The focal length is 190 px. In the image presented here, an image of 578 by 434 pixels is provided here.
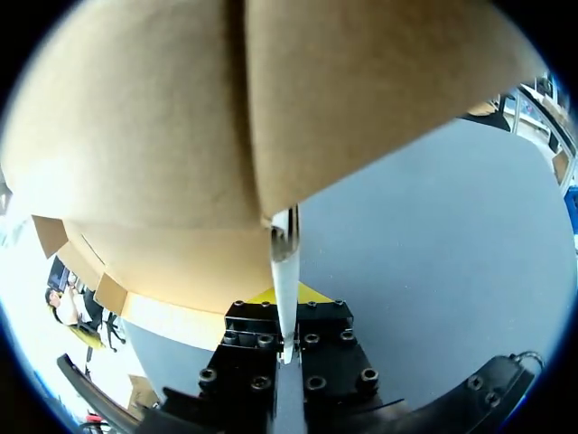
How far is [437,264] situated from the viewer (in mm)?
143

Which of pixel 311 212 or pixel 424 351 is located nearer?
pixel 424 351

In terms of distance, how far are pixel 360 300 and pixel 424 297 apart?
0.208ft

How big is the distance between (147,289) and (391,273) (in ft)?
0.781

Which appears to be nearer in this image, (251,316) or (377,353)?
(251,316)

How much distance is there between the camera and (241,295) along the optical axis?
0.400 ft

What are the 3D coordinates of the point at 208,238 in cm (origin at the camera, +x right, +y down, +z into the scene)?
(-4.6, 1.2, 9.9)

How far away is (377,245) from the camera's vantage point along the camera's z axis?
0.188 meters

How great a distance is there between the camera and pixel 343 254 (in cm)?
19.9

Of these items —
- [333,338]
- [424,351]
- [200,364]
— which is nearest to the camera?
[333,338]

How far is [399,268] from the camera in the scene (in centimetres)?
16.1

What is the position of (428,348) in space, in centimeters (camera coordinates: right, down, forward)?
(12.0, 11.4, 10.2)

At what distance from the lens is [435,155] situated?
0.720ft

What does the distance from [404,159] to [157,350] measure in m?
0.505

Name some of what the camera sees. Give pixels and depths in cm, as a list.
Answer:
- thin cardboard panel [237,258]: 10.5 cm

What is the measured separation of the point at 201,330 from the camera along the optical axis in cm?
12.8

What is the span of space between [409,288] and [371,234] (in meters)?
0.075

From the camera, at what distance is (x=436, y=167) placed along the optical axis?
20.8 cm
